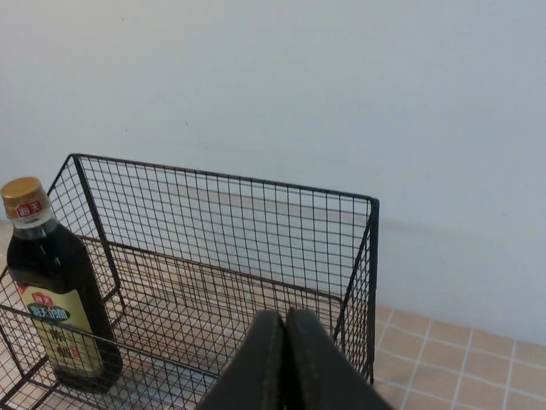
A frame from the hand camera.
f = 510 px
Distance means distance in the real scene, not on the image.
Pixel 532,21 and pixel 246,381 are 44.9 centimeters apart.
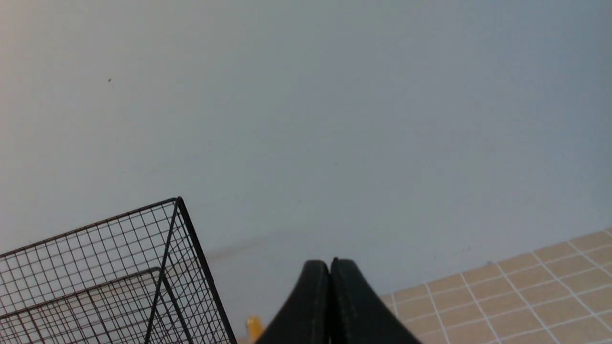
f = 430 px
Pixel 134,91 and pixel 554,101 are 52.1 centimeters apart.
